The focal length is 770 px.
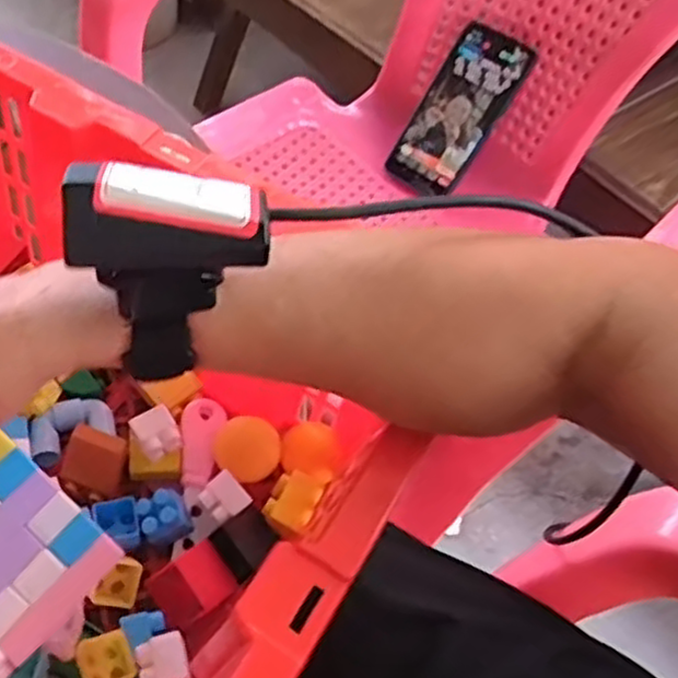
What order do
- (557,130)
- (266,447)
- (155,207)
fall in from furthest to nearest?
(557,130) > (266,447) > (155,207)

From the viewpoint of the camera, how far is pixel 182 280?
266mm

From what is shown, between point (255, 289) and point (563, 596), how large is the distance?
1.145 ft

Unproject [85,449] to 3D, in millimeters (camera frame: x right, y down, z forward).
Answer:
(-146, 64, 425)

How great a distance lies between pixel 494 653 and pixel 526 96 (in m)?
0.539

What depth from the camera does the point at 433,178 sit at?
830 mm

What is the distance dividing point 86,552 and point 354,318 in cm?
17.7

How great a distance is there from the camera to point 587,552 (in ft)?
1.641

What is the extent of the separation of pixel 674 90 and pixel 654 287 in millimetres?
994

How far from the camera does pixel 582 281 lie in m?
0.293

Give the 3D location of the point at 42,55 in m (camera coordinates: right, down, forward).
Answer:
(-0.261, -0.249, 0.645)

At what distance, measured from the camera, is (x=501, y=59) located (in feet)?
2.577

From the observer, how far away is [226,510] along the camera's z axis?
0.419 m

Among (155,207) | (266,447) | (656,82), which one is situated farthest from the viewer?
(656,82)

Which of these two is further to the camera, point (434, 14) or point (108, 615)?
point (434, 14)

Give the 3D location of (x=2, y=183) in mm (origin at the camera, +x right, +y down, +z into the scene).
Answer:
(-212, -98, 457)

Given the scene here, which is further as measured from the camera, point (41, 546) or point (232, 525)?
point (232, 525)

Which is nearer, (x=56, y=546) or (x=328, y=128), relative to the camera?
(x=56, y=546)

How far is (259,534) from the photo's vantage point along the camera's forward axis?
0.423m

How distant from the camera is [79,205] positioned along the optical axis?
0.248 metres

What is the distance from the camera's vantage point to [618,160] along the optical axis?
92.7cm

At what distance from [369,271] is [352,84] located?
31.91 inches

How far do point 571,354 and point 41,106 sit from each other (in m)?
0.282
